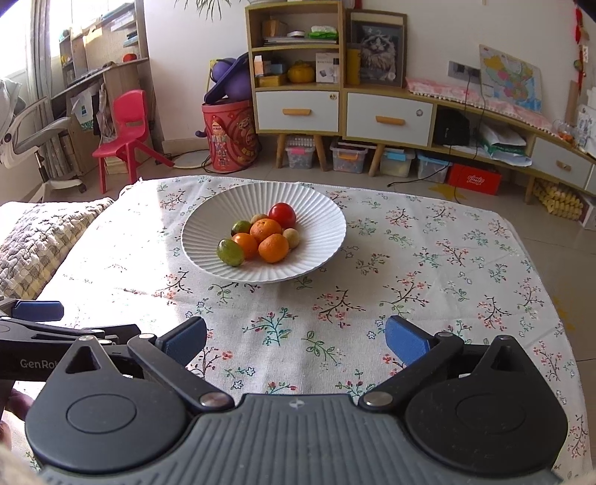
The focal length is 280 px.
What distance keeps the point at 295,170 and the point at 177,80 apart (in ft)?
3.120

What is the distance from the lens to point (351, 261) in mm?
355

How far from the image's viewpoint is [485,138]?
0.978 m

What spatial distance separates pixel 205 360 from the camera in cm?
25.1

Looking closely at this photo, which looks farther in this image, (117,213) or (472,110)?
(472,110)

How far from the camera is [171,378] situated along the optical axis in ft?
0.202

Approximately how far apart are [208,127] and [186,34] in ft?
2.119

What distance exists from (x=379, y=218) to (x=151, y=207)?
1.318 feet

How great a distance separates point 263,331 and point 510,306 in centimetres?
31.5

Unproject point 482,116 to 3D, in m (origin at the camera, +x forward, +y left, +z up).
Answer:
(0.952, -0.866, 0.637)

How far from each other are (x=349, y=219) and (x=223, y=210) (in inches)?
7.63

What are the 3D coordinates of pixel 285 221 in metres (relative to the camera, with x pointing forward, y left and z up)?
(0.371, 0.014, 0.043)

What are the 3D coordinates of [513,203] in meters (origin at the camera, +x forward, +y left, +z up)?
(1.061, -1.097, 0.253)

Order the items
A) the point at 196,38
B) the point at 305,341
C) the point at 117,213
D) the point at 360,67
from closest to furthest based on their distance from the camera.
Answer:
the point at 305,341 < the point at 117,213 < the point at 360,67 < the point at 196,38

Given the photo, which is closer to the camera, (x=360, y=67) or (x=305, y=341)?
(x=305, y=341)

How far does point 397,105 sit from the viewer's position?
955 mm

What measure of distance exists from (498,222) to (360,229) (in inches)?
11.43

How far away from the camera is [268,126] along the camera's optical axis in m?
1.152

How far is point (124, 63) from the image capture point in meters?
1.097

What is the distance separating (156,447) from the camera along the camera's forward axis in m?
0.037

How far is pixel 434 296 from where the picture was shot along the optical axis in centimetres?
30.4

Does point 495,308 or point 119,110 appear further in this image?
point 119,110

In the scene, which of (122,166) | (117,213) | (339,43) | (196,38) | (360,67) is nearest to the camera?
(117,213)
